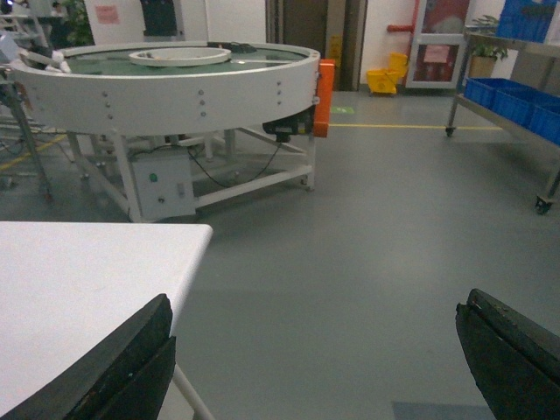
**Question:** Please give distance of the flat white table at <87, 280> from the point at <145, 325>.
A) 466 millimetres B) 144 millimetres C) 315 millimetres D) 213 millimetres
**Answer:** A

**Question:** What's the distance between the point at <466, 352> and the point at <110, 346>?
A) 95 millimetres B) 44 millimetres
**Answer:** A

**Question:** Please tell me the depth of the point at <466, 352> as seen from the camera.
A) 181 millimetres B) 103 millimetres
**Answer:** B

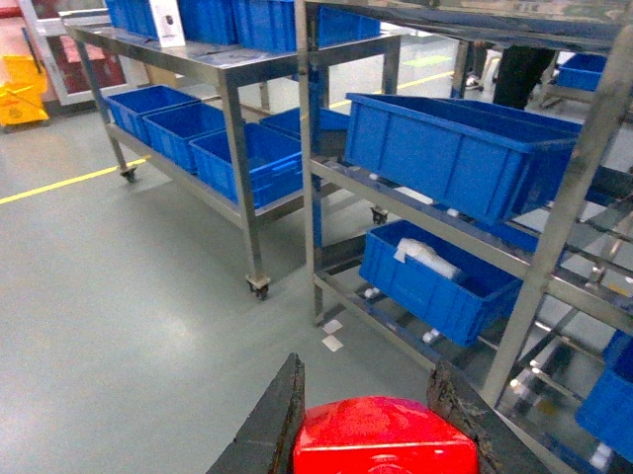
**Question:** Please give distance of the shelf at <554, 248> from the point at <315, 265>.
A) 2872 millimetres B) 390 millimetres C) 759 millimetres D) 1477 millimetres
**Answer:** C

**Question:** What's the distance between the blue crate at <450, 148> and the red block at <385, 442>?
A) 1755 millimetres B) 824 millimetres
**Answer:** B

**Question:** Please tell me the depth of the shelf at <554, 248> as seen from the camera.
A) 667 millimetres B) 1034 millimetres C) 1603 millimetres
**Answer:** A

